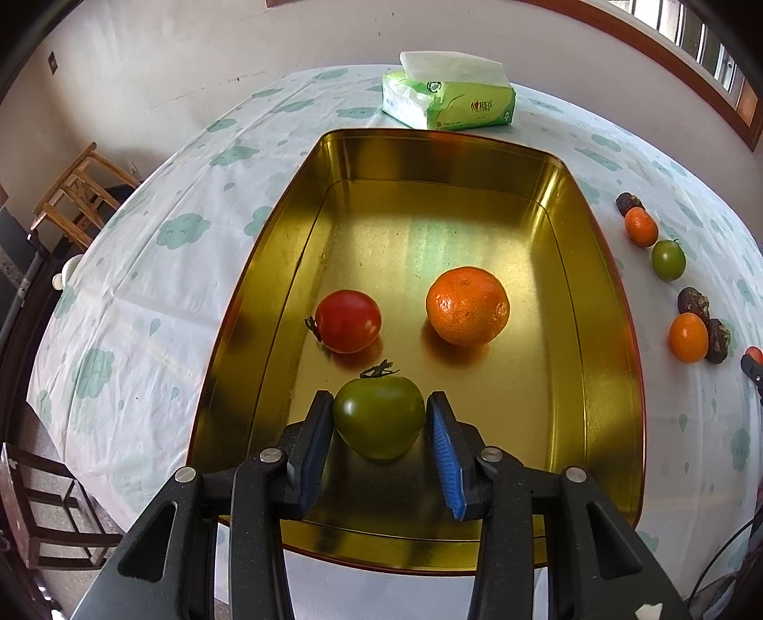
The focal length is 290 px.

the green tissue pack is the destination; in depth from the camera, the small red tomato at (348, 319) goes farther
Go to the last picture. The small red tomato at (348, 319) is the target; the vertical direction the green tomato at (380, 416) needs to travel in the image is up.
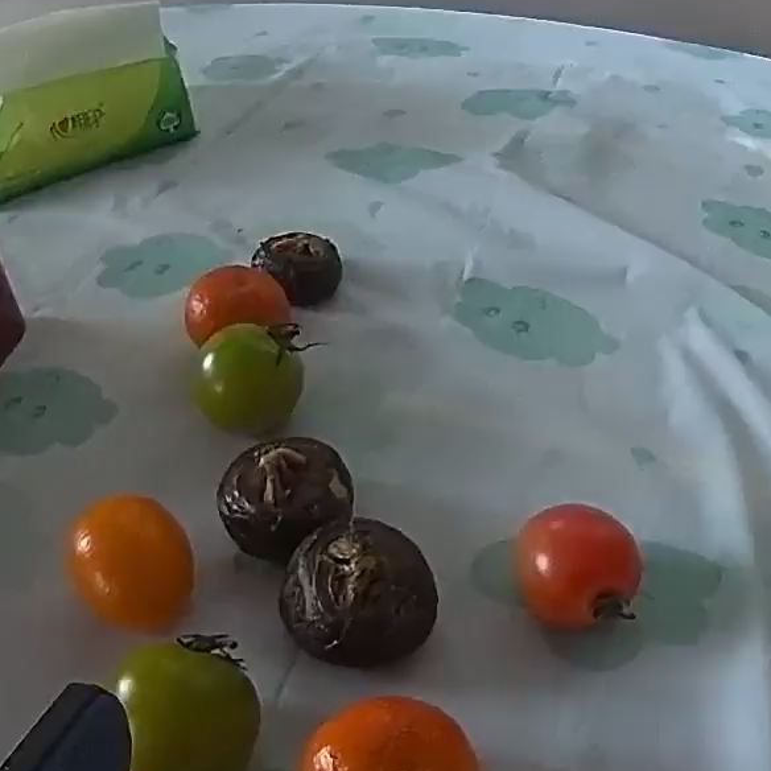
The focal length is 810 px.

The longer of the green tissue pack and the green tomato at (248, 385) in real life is the green tissue pack.
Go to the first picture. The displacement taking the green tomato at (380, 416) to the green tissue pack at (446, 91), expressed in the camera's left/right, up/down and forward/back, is 6.6cm to the right, 26.4cm up and 11.3cm forward.
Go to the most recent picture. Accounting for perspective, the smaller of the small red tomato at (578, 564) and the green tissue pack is the small red tomato.
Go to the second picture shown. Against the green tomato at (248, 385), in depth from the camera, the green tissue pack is farther.
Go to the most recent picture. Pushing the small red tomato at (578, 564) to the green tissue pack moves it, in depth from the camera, farther
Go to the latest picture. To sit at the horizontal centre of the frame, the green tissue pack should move right.
